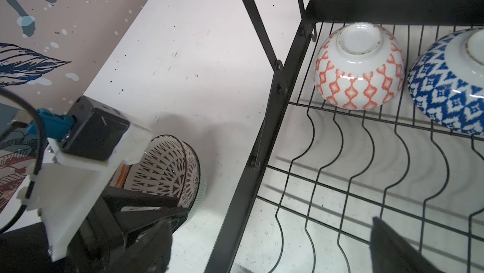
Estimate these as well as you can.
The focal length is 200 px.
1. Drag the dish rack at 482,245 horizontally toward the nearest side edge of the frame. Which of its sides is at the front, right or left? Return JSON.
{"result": "right"}
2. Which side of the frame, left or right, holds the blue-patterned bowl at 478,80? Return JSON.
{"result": "right"}
